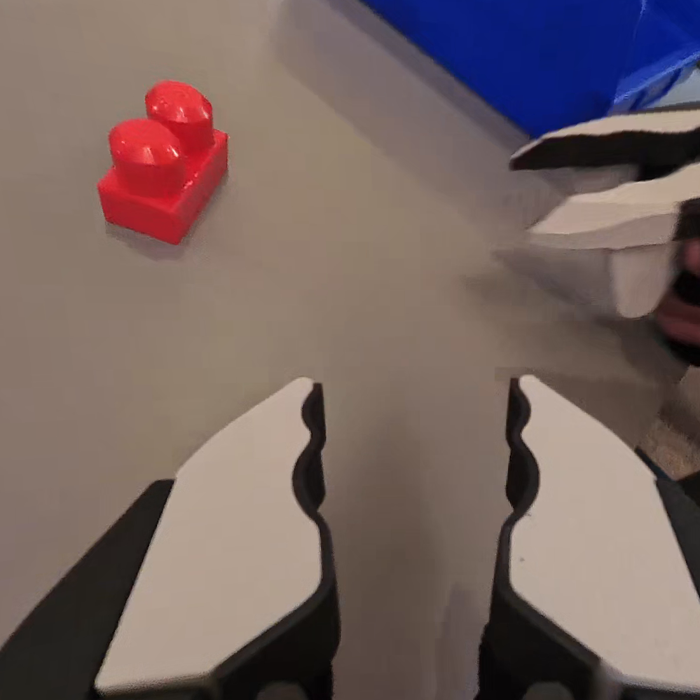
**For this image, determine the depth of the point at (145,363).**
0.213 meters.

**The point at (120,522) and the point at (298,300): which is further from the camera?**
The point at (298,300).

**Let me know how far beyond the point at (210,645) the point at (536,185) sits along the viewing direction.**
0.287 meters.

